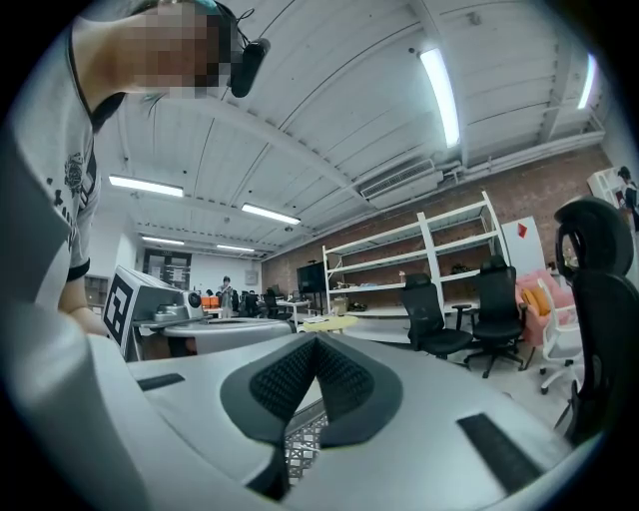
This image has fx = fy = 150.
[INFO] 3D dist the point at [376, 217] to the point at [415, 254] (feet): 3.8
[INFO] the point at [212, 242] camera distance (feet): 13.2
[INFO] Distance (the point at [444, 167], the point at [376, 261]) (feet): 5.7
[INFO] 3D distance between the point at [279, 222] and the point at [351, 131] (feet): 8.3
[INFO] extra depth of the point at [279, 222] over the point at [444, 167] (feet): 6.2
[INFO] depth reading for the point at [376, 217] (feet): 9.2
